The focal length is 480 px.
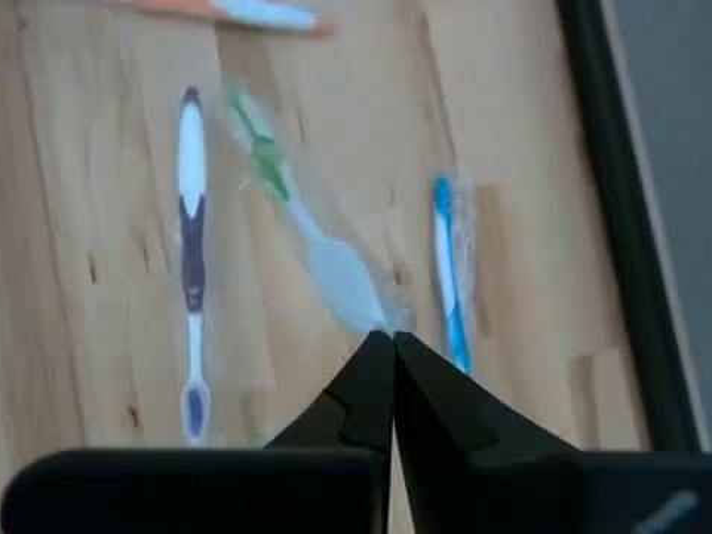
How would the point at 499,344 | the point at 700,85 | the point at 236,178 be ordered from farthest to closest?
the point at 700,85 → the point at 499,344 → the point at 236,178

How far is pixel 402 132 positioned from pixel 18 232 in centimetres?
21.4

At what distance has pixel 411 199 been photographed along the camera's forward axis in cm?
28.8

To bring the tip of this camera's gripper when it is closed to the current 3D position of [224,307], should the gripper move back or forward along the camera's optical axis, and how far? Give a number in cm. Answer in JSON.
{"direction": "forward", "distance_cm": 14.6}

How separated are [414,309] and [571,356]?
0.358ft

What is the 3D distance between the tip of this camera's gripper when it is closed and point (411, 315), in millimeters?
173

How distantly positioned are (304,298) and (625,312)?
0.689 ft

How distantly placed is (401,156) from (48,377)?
22.3 centimetres

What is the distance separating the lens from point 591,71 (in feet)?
1.035

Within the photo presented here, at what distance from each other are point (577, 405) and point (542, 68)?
0.220 metres

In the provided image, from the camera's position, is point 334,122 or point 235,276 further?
point 334,122

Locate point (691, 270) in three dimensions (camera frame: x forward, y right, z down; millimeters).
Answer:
(1353, 941, 11)

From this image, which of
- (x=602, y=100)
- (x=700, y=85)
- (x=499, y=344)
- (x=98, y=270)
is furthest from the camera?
(x=700, y=85)

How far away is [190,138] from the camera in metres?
0.259

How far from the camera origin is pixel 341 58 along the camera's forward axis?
0.286 m

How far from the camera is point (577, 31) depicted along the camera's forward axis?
0.320 meters

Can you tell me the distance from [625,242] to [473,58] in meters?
0.153

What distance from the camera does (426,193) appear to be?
0.291m

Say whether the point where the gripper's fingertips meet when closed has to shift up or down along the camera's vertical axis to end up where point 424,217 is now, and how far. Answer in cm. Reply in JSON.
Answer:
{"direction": "up", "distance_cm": 4.9}

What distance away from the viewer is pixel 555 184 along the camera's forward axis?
0.314 meters

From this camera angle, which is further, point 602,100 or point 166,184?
point 602,100

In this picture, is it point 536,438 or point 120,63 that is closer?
point 536,438

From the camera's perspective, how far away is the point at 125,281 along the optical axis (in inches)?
9.63

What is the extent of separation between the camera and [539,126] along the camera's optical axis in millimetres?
315

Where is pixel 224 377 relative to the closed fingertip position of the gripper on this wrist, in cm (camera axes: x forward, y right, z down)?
(14.3, -7.8, 3.9)

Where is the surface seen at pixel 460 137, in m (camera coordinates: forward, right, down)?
(0.300, 0.065, -0.081)

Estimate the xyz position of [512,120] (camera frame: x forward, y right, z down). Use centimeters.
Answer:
(31.1, 10.0, -9.4)
